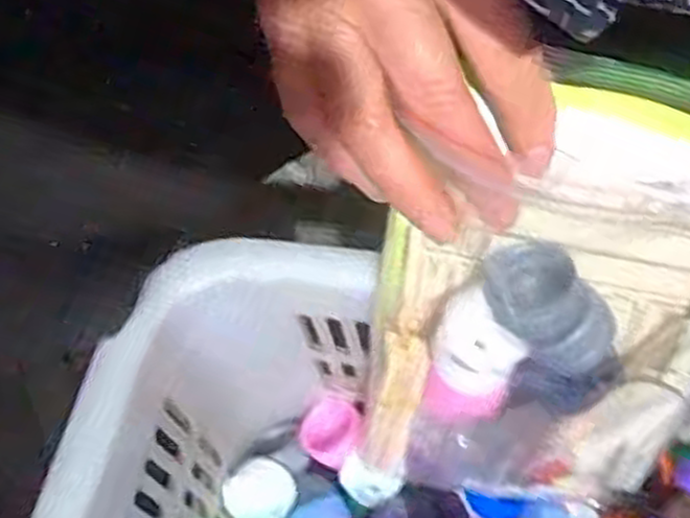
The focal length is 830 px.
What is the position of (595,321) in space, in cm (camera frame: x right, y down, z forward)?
(8.7, 2.2, 27.4)

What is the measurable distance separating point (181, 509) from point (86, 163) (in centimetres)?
15.3

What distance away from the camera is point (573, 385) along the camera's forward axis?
293 millimetres

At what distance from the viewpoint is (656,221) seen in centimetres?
28.3

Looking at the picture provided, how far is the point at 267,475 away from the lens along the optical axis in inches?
16.75

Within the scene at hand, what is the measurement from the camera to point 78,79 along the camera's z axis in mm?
347

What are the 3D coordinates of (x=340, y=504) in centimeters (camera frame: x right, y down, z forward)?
(-0.1, 12.7, 42.7)

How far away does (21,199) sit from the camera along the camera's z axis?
350 millimetres

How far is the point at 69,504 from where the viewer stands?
0.998ft

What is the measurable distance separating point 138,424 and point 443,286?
12.7cm

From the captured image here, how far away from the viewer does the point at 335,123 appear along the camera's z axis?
0.256m

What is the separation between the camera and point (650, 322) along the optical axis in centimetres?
30.3

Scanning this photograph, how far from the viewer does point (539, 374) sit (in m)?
0.299

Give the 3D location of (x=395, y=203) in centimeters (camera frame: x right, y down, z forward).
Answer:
(1.7, -1.8, 26.6)

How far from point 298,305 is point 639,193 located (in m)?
0.151

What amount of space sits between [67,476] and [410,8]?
0.200 m
